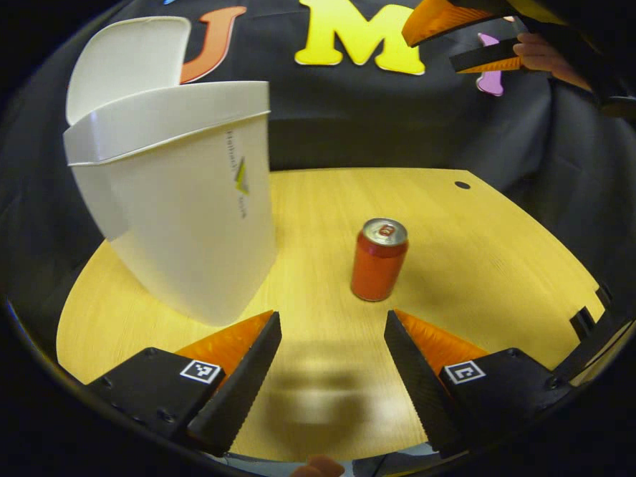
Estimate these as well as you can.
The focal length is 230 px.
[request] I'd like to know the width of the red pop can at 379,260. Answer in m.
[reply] 0.055 metres
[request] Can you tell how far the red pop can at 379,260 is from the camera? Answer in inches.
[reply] 9.4 inches
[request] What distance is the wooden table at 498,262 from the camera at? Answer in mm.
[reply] 357 millimetres
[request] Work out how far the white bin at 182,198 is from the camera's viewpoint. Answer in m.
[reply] 0.141 metres
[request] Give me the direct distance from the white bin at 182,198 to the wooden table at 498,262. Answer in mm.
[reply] 484 millimetres
